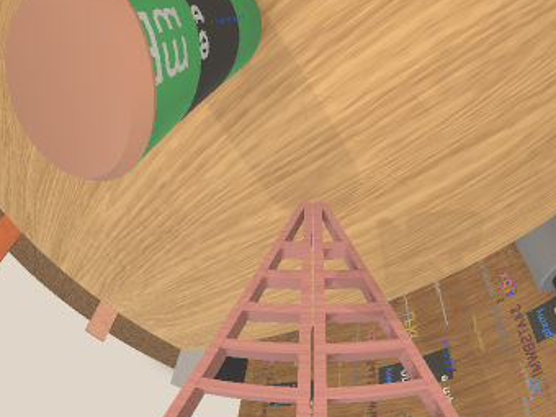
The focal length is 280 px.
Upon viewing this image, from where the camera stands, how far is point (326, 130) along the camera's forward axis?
0.180m

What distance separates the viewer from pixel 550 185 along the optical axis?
171 millimetres

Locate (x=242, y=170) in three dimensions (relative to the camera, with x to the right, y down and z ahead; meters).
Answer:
(-0.027, -0.028, 0.213)

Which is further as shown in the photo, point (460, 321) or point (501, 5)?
point (460, 321)

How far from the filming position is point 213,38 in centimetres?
8.0

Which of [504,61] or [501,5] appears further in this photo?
[504,61]

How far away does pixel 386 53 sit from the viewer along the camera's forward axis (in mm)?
139

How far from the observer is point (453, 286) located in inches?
16.64

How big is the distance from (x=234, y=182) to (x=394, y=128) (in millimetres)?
128

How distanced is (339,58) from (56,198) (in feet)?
1.201

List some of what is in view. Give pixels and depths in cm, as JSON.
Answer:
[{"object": "can", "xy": [121, 58], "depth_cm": 4.8}]

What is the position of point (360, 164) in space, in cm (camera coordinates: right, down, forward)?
(5.9, -3.1, 19.3)

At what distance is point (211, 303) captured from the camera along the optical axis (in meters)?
0.367

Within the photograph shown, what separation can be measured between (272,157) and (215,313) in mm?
281

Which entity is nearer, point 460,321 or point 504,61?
point 504,61

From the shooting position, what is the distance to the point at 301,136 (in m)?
0.186

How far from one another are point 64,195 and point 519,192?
48.6cm

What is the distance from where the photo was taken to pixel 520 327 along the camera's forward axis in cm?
28.3
